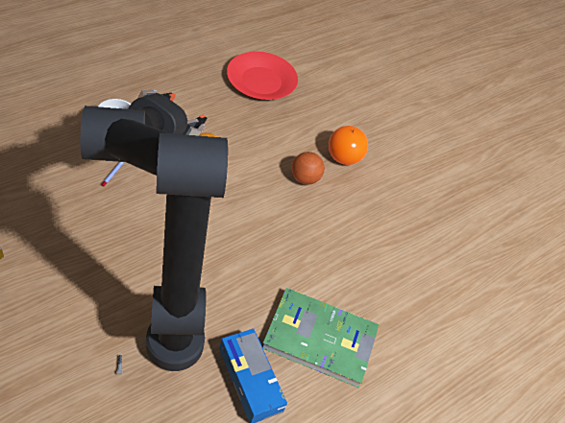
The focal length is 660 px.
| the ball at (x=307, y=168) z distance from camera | 130 cm. |
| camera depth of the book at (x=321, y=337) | 112 cm. |
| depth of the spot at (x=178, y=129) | 101 cm. |
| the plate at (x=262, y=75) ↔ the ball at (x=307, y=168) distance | 34 cm. |
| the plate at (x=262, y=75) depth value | 153 cm. |
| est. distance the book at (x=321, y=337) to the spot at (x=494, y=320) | 34 cm. |
